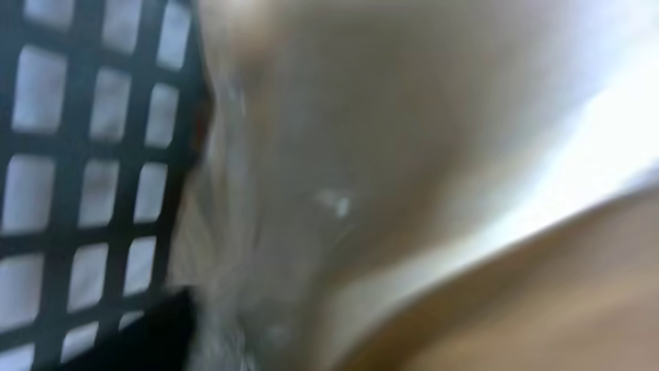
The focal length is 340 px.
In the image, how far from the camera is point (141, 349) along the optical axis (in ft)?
0.25

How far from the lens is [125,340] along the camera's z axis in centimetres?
6.9

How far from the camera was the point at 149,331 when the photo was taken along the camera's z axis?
0.08 m
